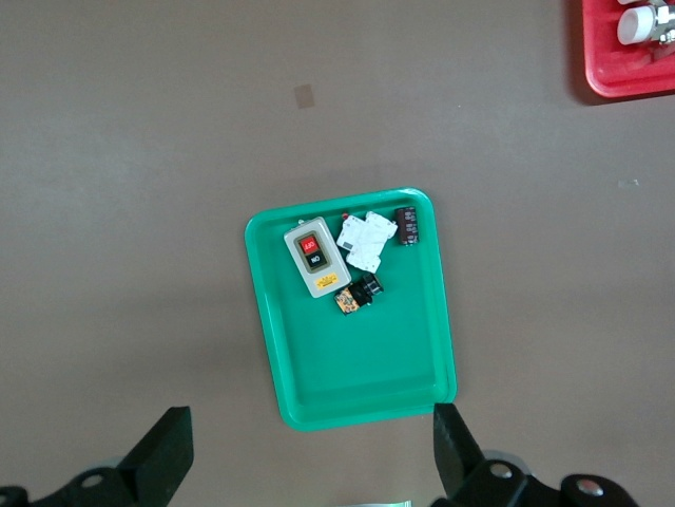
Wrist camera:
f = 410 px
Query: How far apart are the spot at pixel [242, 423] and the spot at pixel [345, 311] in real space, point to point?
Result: 9.8 inches.
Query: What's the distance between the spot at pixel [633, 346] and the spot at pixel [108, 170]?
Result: 32.2 inches.
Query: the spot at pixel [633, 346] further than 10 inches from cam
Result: Yes.
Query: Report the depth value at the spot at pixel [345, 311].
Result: 22.9 inches.
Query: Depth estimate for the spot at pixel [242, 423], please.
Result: 25.1 inches.
